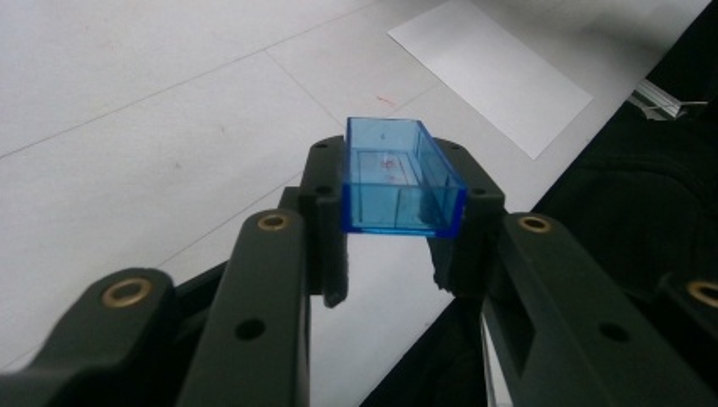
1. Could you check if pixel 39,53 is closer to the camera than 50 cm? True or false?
true
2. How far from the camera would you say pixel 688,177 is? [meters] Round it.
about 0.26 m
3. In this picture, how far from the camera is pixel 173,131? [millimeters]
about 206 mm
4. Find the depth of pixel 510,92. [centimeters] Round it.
about 29 cm
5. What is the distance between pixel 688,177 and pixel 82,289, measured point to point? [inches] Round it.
about 15 in
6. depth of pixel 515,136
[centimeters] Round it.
about 27 cm
